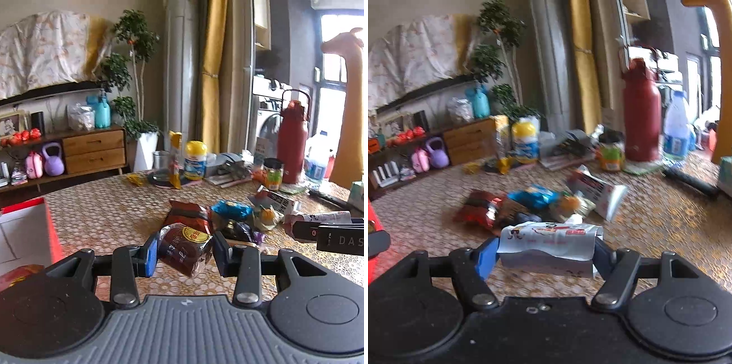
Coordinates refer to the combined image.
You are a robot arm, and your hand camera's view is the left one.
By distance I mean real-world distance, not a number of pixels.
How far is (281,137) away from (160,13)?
167.9 cm

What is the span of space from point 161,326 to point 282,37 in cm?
257.2

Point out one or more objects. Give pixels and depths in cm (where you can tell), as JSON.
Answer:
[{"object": "dark brown round plastic-wrapped cake", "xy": [185, 249], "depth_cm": 12.5}, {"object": "gold-patterned lace-covered table", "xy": [99, 213]}]

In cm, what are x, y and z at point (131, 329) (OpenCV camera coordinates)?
(-1.4, 4.0, 4.6)

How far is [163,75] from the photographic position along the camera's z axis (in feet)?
5.443

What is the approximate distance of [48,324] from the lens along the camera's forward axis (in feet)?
0.135

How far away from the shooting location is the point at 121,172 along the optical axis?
169.7 centimetres

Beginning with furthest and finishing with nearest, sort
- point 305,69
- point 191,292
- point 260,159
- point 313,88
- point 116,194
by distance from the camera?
1. point 313,88
2. point 305,69
3. point 260,159
4. point 116,194
5. point 191,292

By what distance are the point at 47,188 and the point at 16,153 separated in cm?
41.1

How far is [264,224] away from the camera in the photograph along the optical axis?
390 millimetres

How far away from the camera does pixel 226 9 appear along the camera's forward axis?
1.246 metres

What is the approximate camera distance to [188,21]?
4.426 feet

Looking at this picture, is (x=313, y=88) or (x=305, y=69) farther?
(x=313, y=88)

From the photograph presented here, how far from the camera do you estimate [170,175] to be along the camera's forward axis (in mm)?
575

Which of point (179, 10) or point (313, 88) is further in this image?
point (313, 88)

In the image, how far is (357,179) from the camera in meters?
0.711

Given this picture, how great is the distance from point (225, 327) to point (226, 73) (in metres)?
1.762

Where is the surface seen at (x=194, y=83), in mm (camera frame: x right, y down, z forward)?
(98, -808, 1598)
